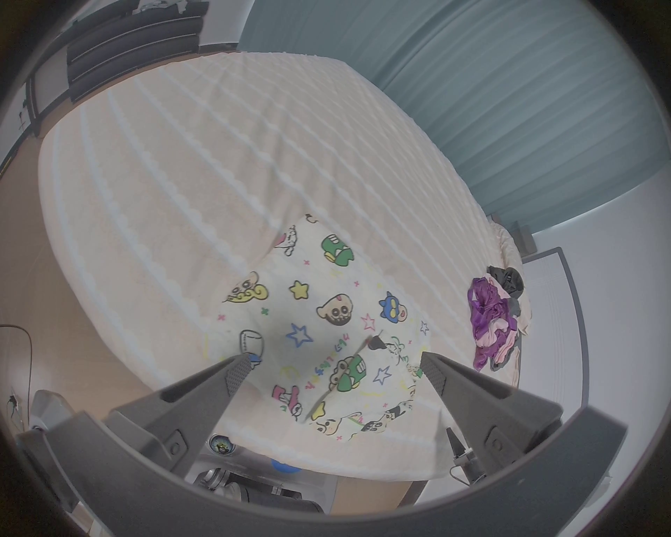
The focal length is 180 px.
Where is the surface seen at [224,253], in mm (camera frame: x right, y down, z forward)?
(-133, -18, 197)

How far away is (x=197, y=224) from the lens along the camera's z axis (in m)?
0.19

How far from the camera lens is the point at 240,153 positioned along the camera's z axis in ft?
0.80

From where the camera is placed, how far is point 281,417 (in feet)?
0.57

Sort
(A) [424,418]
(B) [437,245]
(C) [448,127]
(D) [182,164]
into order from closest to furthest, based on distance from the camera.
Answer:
(D) [182,164] → (A) [424,418] → (B) [437,245] → (C) [448,127]

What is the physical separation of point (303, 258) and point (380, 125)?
639mm

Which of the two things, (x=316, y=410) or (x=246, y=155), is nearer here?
(x=316, y=410)

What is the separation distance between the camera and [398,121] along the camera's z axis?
0.68 meters

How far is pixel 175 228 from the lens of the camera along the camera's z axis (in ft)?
0.57

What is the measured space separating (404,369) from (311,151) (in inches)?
16.28

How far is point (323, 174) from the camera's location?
317 mm

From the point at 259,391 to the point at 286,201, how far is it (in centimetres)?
25.8

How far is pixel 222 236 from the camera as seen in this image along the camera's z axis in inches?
7.93

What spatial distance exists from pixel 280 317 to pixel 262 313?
0.060 ft

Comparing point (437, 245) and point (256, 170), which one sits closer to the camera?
point (256, 170)

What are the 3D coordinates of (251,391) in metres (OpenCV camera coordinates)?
(-0.093, 0.138, 0.168)

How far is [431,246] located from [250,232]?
1.379 feet

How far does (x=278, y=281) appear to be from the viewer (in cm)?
18.7

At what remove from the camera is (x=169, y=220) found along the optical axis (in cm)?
17.0

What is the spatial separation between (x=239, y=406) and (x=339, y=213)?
1.028 feet

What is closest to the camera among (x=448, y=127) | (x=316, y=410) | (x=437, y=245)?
(x=316, y=410)

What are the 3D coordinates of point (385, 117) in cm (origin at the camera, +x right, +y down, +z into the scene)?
(21.8, -64.1, 61.5)

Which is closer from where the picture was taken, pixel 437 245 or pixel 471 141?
pixel 437 245
